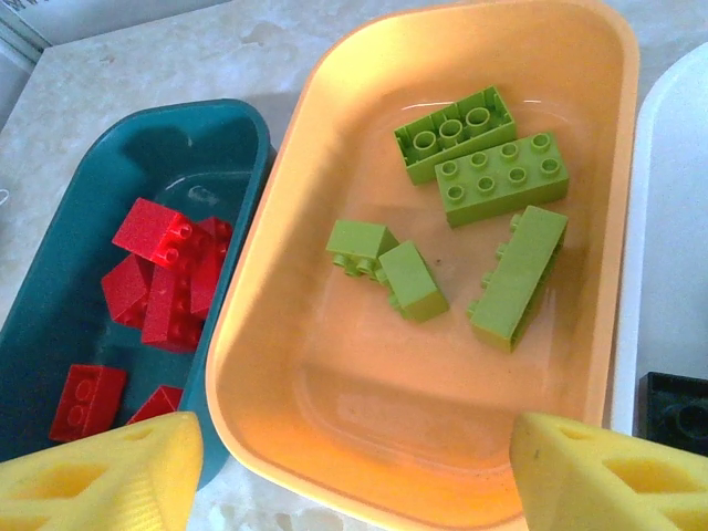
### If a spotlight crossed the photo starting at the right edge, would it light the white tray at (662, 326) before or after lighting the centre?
before

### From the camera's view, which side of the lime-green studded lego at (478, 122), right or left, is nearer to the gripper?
left

